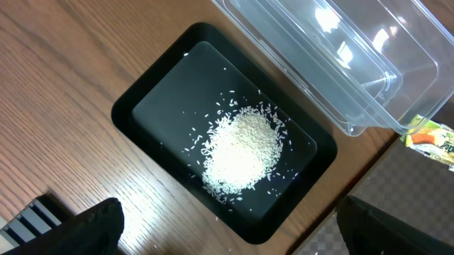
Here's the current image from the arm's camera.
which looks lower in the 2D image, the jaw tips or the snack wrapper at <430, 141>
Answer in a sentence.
In the 2D image, the jaw tips appear lower than the snack wrapper at <430, 141>.

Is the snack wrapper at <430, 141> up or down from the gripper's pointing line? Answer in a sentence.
To aim directly at the snack wrapper at <430, 141>, the end effector must shift, in its own frame, down.

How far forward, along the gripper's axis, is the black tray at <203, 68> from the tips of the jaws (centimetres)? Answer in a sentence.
The fingertips would draw even with the black tray at <203, 68> after a forward move of 28.2 cm.

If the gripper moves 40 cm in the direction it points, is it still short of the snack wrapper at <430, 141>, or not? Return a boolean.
False

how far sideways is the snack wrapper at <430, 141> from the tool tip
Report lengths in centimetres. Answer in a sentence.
The left-right offset of the snack wrapper at <430, 141> with respect to the end effector is 31.9 cm to the right.

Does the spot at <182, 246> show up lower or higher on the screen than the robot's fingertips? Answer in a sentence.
In the image, the spot at <182, 246> appears lower than the robot's fingertips.

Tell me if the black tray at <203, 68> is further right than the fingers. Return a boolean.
False

